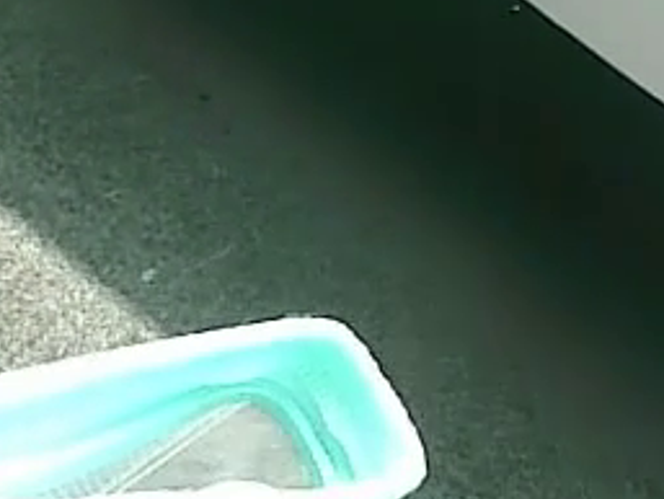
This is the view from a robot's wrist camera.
What's the distance from my viewpoint to the surface at (342, 184) in centimeters? A rough figure will do. -> 43 centimeters
What's the distance from my viewpoint to the surface at (484, 252) in centimeters? A rough figure will do. -> 43 centimeters
What's the distance from my viewpoint to the surface at (182, 1) in centimeters? A rough figure will do. -> 46 centimeters
What's the distance from my viewpoint to the surface at (412, 396) in centimeters? A rough figure will do. -> 39 centimeters
What's the distance from my viewpoint to the surface at (489, 112) in centimeters? A rough figure will do. -> 46 centimeters
What's the distance from my viewpoint to the surface at (259, 73) in centimeters? A rough figure will do. -> 45 centimeters
What is the distance between the camera and the surface at (365, 275) in centimeters? A rough figure will do. -> 41 centimeters
